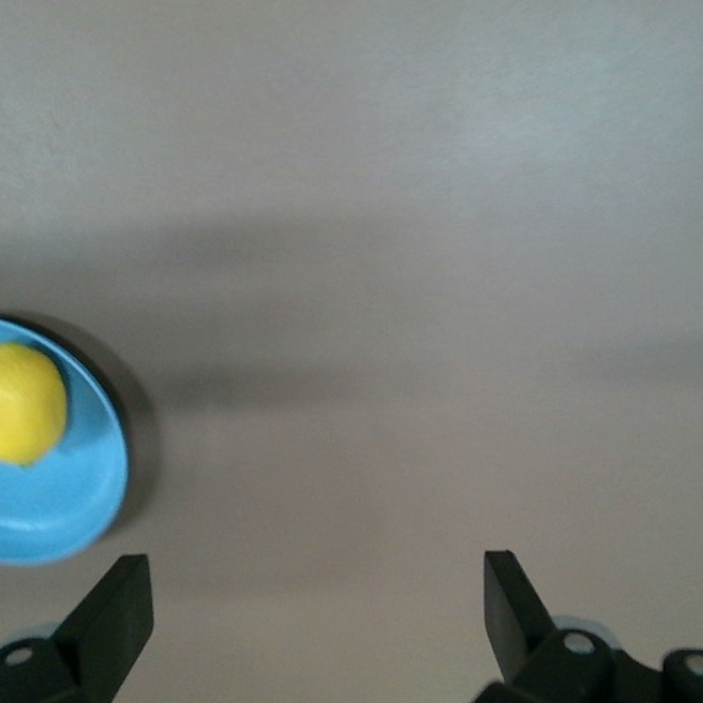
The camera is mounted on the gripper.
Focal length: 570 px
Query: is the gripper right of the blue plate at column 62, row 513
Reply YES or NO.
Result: YES.
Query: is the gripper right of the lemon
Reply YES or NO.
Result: YES.
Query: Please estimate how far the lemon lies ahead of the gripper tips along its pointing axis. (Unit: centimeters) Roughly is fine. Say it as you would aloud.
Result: Twenty centimetres.
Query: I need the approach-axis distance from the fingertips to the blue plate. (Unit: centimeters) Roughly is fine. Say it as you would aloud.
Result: Twenty-six centimetres.
